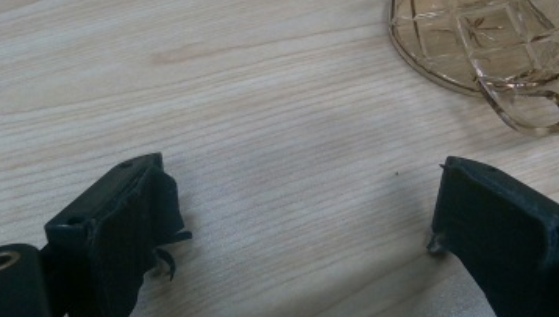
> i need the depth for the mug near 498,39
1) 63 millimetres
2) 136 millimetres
2
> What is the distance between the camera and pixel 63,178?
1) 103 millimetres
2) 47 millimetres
1
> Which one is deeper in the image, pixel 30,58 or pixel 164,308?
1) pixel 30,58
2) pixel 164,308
1
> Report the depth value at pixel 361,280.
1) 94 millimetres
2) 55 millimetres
1
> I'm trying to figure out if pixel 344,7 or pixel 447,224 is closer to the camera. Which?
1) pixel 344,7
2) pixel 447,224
2
